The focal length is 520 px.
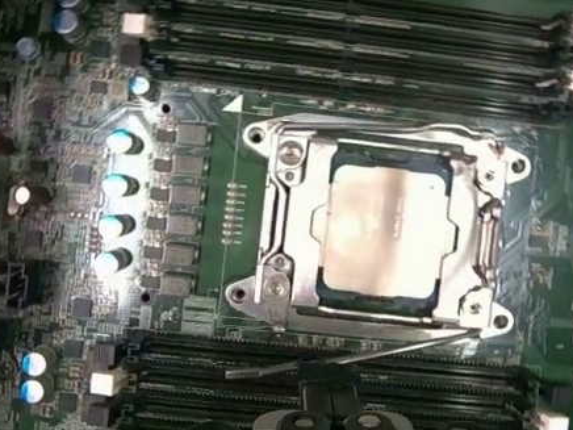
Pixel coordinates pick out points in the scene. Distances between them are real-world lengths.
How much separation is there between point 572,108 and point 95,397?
18.6 cm

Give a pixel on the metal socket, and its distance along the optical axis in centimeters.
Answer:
(277, 220), 18.2 centimeters

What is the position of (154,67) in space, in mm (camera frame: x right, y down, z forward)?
(-43, -48, 169)

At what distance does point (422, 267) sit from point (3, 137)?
0.152 metres

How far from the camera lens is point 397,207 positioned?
0.179 meters

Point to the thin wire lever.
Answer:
[405, 347]

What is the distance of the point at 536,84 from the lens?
18.2 centimetres

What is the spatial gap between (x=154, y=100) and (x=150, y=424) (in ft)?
0.371

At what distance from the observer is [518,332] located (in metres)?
0.191

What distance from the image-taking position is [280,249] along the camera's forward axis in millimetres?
183

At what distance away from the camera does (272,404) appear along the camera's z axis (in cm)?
18.7

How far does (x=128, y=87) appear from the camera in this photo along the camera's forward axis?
181mm

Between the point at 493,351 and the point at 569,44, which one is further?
the point at 493,351

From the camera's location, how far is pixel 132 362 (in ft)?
0.579

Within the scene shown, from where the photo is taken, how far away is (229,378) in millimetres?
187

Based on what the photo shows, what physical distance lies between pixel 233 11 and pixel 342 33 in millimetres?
39

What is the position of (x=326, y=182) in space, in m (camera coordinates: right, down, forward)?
(0.014, -0.011, 0.180)
